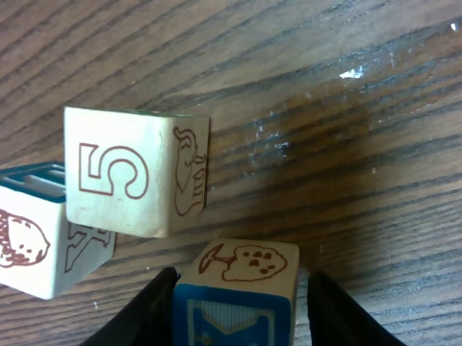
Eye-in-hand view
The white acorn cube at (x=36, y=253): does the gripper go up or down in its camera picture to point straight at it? Head up to aim at the white acorn cube at (x=36, y=253).
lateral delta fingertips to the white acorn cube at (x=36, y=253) Roughly 6.0 centimetres left for the white acorn cube at (x=36, y=253).
